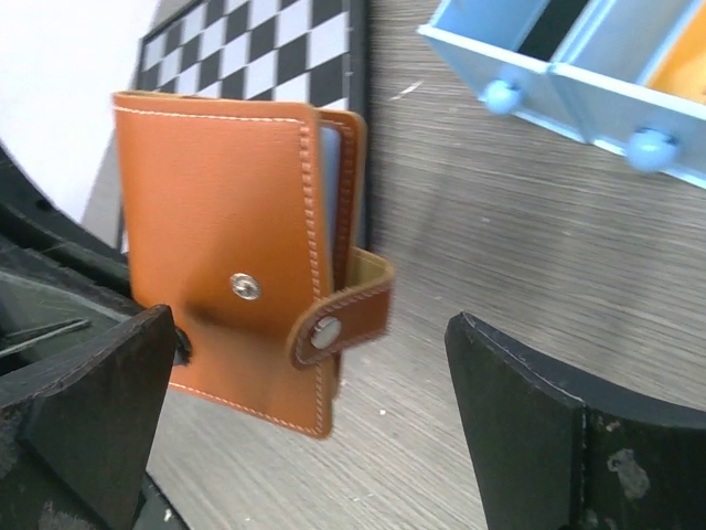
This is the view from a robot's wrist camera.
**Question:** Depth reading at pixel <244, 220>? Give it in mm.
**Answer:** ~129 millimeters.

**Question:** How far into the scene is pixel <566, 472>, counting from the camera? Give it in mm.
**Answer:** ~81 millimeters.

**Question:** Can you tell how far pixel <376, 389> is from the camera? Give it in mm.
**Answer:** ~301 millimeters.

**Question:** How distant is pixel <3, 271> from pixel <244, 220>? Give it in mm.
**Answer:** ~89 millimeters.

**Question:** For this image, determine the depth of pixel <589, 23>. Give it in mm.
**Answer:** ~194 millimeters.

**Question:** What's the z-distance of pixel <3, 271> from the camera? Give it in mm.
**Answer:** ~149 millimeters.

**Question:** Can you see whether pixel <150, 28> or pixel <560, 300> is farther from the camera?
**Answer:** Pixel <150, 28>.

